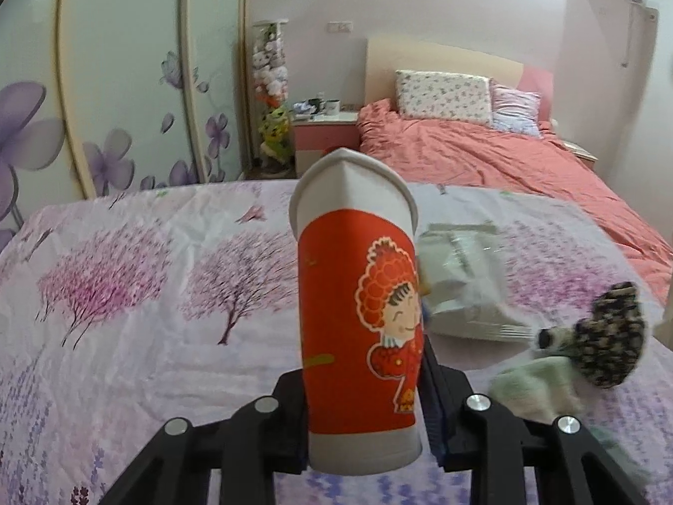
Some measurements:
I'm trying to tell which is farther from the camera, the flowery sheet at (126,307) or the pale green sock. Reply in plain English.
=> I'd go with the flowery sheet.
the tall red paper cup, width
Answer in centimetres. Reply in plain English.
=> Roughly 3.2 cm.
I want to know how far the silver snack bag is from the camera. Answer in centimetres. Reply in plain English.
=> The camera is 22.2 cm from the silver snack bag.
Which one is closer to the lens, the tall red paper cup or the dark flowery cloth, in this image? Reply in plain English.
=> The tall red paper cup, I think.
